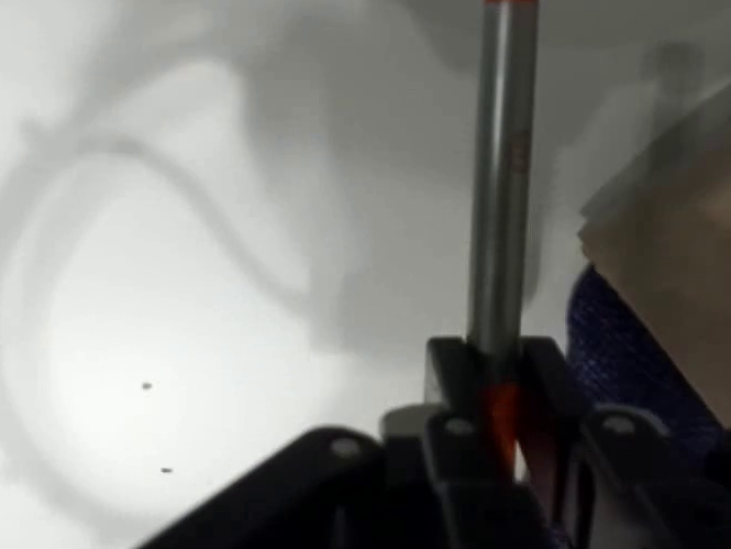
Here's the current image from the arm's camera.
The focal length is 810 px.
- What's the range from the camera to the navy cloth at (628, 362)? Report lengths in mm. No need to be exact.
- 253 mm
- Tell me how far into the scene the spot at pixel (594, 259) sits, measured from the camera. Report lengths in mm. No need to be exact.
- 245 mm
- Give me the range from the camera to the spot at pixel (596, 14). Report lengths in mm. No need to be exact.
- 233 mm
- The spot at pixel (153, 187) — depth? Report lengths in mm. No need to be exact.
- 239 mm
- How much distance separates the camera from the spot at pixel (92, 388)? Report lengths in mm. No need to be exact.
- 257 mm
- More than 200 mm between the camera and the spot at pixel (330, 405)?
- yes
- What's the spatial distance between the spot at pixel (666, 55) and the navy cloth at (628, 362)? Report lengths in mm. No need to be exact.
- 92 mm
